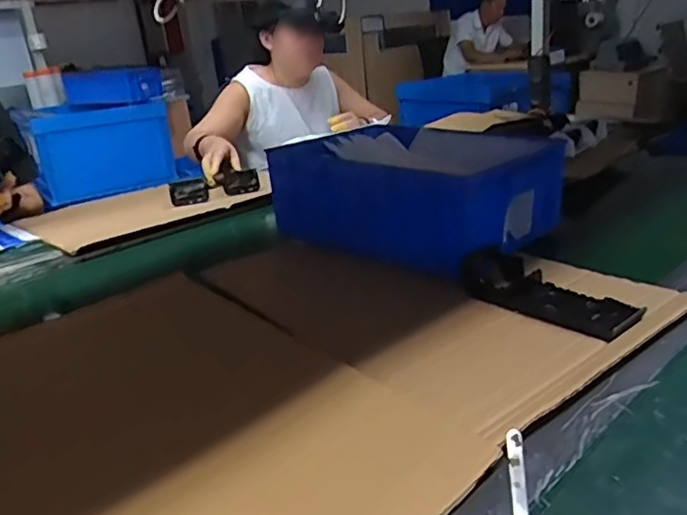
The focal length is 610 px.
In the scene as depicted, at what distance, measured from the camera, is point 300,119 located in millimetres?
1866

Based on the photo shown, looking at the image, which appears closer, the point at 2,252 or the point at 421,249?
the point at 421,249

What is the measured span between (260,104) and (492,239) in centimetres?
117.4

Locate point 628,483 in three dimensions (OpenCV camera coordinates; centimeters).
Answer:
(22.3, 17.7, 46.1)

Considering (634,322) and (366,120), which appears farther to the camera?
(366,120)

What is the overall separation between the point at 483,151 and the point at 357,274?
26.6 centimetres

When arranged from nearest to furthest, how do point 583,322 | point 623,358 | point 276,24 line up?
1. point 623,358
2. point 583,322
3. point 276,24

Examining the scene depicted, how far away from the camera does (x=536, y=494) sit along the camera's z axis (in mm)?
455

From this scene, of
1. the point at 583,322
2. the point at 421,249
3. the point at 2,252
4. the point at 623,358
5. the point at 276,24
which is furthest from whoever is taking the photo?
the point at 276,24

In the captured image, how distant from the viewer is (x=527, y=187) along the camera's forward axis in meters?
0.858

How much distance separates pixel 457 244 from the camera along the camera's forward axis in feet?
2.686

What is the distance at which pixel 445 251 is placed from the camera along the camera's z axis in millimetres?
836

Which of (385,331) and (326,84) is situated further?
(326,84)

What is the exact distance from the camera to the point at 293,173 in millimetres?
996

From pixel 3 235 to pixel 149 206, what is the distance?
0.277 m

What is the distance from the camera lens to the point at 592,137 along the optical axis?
1362mm

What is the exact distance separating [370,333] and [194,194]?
29.55 inches

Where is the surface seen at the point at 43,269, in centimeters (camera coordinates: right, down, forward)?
(-50.3, 2.0, 105.0)

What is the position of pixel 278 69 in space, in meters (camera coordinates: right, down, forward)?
(-0.191, -0.560, 1.814)

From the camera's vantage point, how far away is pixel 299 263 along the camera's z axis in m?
0.980

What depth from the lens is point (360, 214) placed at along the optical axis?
917 mm

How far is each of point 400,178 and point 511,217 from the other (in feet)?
0.572

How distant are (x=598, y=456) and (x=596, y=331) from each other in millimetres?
191
